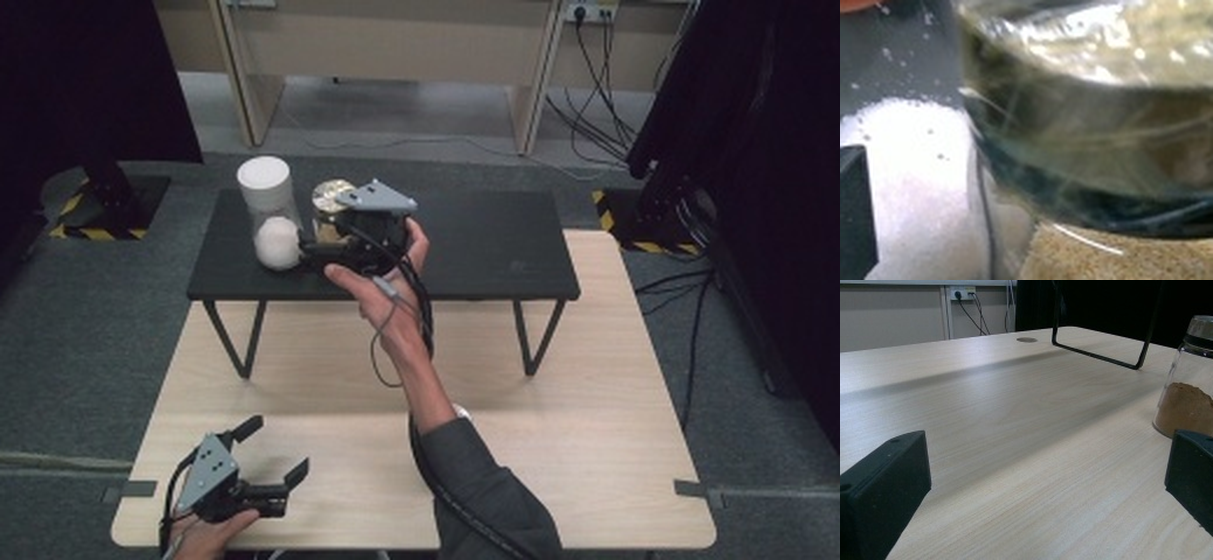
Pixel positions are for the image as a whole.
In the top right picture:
Input: From where this photo was taken, how far away is the salt jar located at x=865, y=81 (m)? Digits only.
Output: 0.108
Input: depth from camera for the grain jar located at x=1172, y=193
Report lengths in m. Digits only.
Output: 0.054
Input: How far apart are the salt jar located at x=865, y=81 and the grain jar located at x=1172, y=193 in real space, point to point (m)? Digits only.
Output: 0.074
Input: The surface at x=1004, y=154 and the surface at x=848, y=96: which one is nearer to the camera?
Output: surface at x=1004, y=154
Input: camera distance: the surface at x=1177, y=52 less than the surface at x=984, y=261? Answer yes or no.
Output: yes
Input: Estimate the distance from the camera to the surface at x=1016, y=205. Report lengths in m. Digits only.
Output: 0.064
Input: Compute the depth of the surface at x=958, y=259 in camera coordinates. Report lengths in m. Digits only.
Output: 0.142
